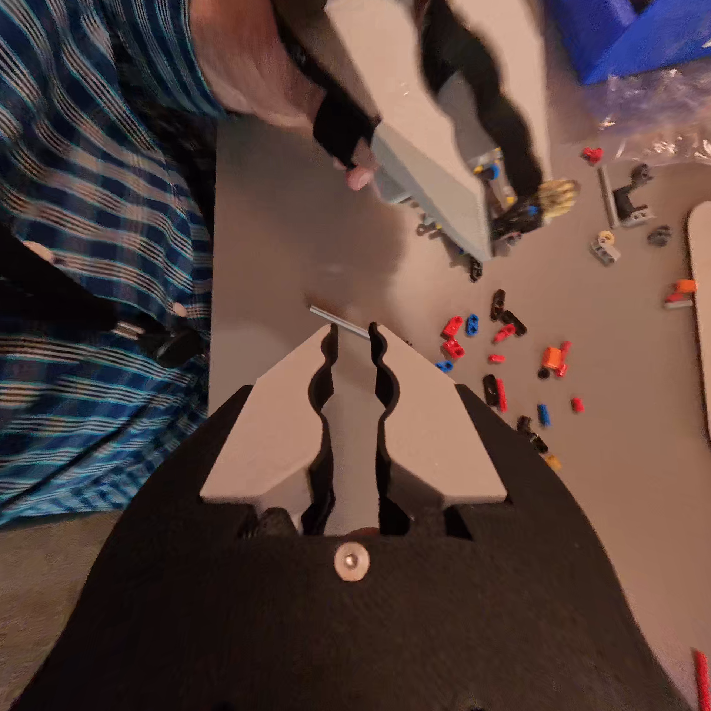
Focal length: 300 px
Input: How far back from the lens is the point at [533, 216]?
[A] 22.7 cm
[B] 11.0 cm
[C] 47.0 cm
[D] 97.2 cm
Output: B
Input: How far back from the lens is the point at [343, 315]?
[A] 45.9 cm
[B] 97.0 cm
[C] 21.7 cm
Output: C
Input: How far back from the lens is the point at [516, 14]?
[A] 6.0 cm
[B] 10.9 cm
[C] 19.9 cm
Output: B
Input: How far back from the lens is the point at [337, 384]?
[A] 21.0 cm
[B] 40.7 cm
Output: A
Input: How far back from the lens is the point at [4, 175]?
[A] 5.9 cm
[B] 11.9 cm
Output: B
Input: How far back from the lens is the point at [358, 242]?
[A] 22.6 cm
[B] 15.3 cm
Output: A
